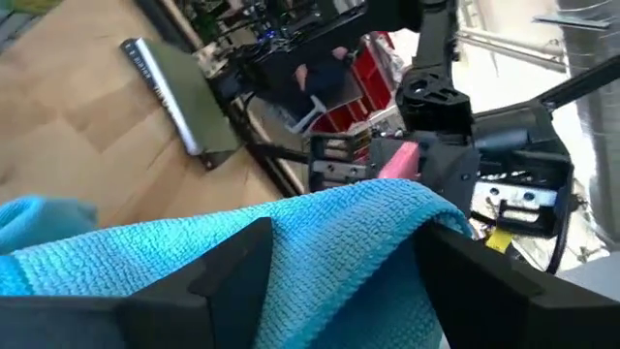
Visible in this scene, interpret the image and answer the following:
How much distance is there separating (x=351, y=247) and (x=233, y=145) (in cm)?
47.6

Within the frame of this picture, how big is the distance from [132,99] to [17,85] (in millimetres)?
131

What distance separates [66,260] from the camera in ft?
0.31

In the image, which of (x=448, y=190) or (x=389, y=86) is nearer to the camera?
(x=448, y=190)

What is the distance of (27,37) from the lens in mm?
294

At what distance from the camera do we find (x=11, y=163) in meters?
0.23

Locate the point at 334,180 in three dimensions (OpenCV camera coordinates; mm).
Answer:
(19, 3, 268)

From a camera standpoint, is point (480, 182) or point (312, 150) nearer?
point (480, 182)

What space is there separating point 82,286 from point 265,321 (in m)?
0.05

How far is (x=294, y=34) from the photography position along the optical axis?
569mm

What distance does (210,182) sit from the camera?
18.20 inches

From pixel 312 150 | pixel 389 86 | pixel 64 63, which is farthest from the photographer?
pixel 389 86

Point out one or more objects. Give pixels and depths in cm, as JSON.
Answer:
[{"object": "phone", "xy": [397, 159], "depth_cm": 19.9}, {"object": "cloth", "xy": [329, 241], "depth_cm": 9.6}]

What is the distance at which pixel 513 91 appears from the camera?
332.0cm

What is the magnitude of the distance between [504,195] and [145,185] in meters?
0.34

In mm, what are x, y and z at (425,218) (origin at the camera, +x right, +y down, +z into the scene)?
(34, 12, 95)

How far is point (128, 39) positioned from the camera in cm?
42.1

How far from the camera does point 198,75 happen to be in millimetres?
540
